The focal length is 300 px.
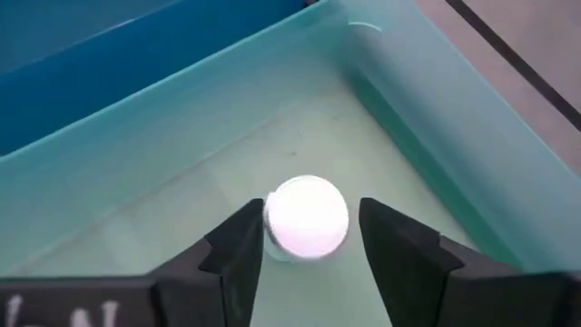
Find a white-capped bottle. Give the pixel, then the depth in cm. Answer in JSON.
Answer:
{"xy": [305, 218], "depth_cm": 8.6}

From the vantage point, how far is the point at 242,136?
0.480ft

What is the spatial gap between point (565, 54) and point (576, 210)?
0.404ft

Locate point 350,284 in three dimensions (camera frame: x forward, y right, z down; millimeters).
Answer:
(134, 28, 56)

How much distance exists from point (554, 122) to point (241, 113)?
0.179 m

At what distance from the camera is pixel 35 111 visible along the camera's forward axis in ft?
0.450

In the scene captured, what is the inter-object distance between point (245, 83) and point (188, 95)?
29 millimetres

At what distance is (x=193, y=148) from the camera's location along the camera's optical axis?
0.466 ft

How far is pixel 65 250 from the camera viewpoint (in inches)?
4.99

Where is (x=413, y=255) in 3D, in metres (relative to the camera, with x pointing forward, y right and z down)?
(0.071, 0.030, 0.022)

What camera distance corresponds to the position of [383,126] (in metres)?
0.153

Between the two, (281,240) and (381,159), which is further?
(381,159)

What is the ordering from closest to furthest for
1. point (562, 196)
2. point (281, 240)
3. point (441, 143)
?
point (281, 240)
point (562, 196)
point (441, 143)

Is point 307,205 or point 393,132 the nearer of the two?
point 307,205

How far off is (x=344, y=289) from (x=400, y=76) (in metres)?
0.104

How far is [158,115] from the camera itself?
142 mm

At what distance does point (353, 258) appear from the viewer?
13.7 centimetres

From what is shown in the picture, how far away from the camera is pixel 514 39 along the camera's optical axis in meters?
0.178
